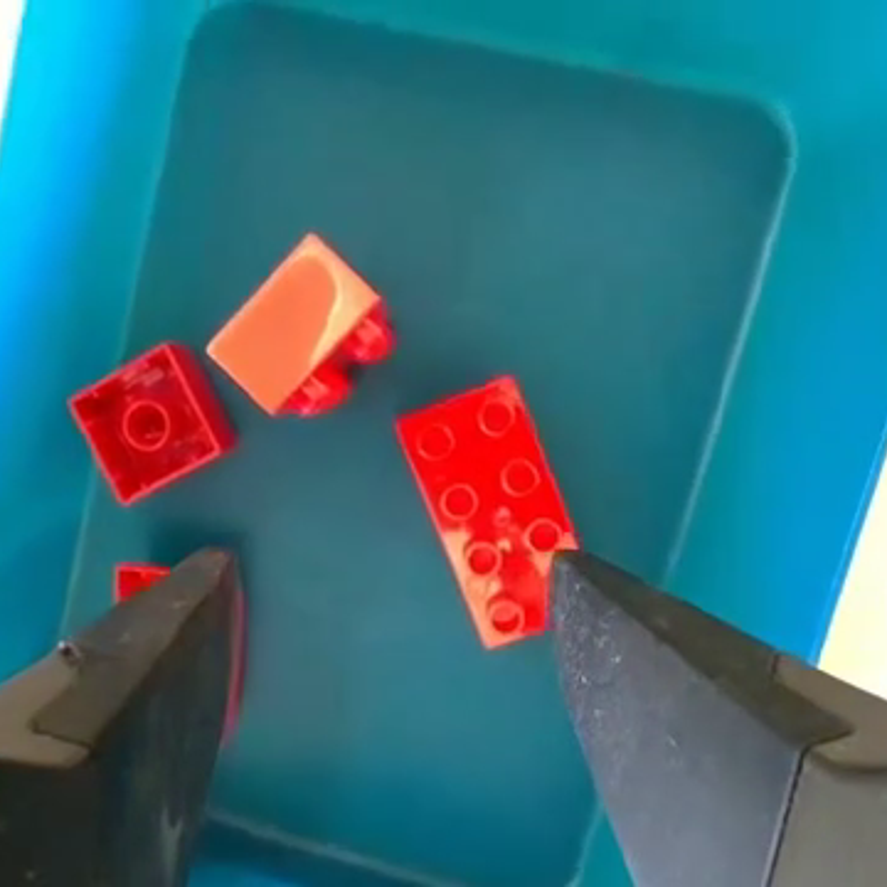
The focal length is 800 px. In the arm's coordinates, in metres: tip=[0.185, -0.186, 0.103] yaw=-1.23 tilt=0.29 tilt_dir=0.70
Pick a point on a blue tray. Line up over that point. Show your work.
Blue tray: at (636, 188)
Going straight down, the gripper lands at: (414, 501)
Gap right in the picture: about 0.059 m
Gap up in the picture: about 0.081 m
Picture right, in the arm's axes = (cos(yaw), sin(yaw)) = (cos(-1.23), sin(-1.23)) = (0.334, -0.942)
Picture up, in the arm's axes = (-sin(yaw), cos(yaw)) = (0.942, 0.334)
Move = gap right * picture right + gap up * picture up = 0.059 * (0.334, -0.942) + 0.081 * (0.942, 0.334) = (0.096, -0.029) m
Target = tip + move = (0.185, -0.186) + (0.096, -0.029) = (0.281, -0.215) m
Length of the move = sqrt(0.096^2 + (-0.029)^2) = 0.100 m
Lined up before the move (within 0.02 m)? 0.100 >= 0.02, so no
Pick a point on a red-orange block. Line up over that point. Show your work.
Red-orange block: at (309, 328)
Going straight down, the gripper lands at: (414, 501)
Gap right in the picture: about -0.020 m
Gap up in the picture: about 0.040 m
Picture right, in the arm's axes = (cos(yaw), sin(yaw)) = (cos(-1.23), sin(-1.23)) = (0.334, -0.942)
Picture up, in the arm's axes = (-sin(yaw), cos(yaw)) = (0.942, 0.334)
Move = gap right * picture right + gap up * picture up = -0.020 * (0.334, -0.942) + 0.040 * (0.942, 0.334) = (0.031, 0.032) m
Target = tip + move = (0.185, -0.186) + (0.031, 0.032) = (0.216, -0.154) m
Length of the move = sqrt(0.031^2 + 0.032^2) = 0.045 m
Lined up before the move (within 0.02 m)? 0.045 >= 0.02, so no
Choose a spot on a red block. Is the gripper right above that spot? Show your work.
Red block: at (466, 442)
Going straight down, the gripper lands at: (414, 501)
Gap right in the picture: about 0.013 m
Gap up in the picture: about 0.015 m
Picture right, in the arm's axes = (cos(yaw), sin(yaw)) = (cos(-1.23), sin(-1.23)) = (0.334, -0.942)
Picture up, in the arm's axes = (-sin(yaw), cos(yaw)) = (0.942, 0.334)
Move = gap right * picture right + gap up * picture up = 0.013 * (0.334, -0.942) + 0.015 * (0.942, 0.334) = (0.018, -0.007) m
Target = tip + move = (0.185, -0.186) + (0.018, -0.007) = (0.203, -0.193) m
Length of the move = sqrt(0.018^2 + (-0.007)^2) = 0.019 m
Lined up (within 0.02 m)? 0.019 < 0.02, so yes
